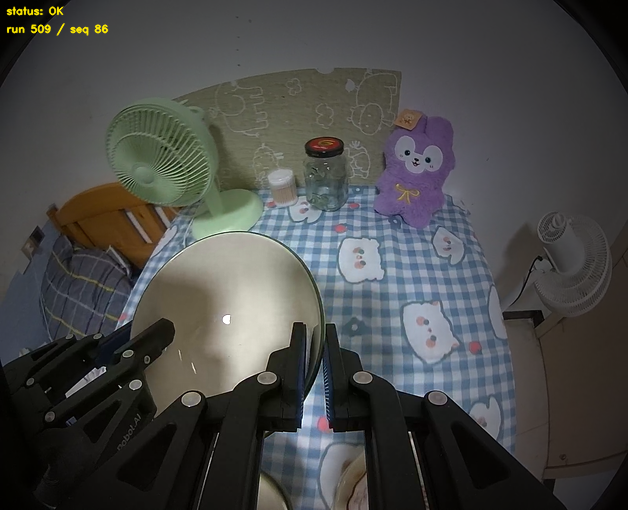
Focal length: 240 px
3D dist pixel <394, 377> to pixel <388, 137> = 42 cm
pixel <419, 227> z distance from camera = 44 cm
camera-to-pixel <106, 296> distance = 68 cm
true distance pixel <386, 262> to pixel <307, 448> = 31 cm
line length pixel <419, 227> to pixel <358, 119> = 25 cm
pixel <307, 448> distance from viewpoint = 24 cm
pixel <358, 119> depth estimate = 41 cm
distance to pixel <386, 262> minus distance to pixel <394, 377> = 11 cm
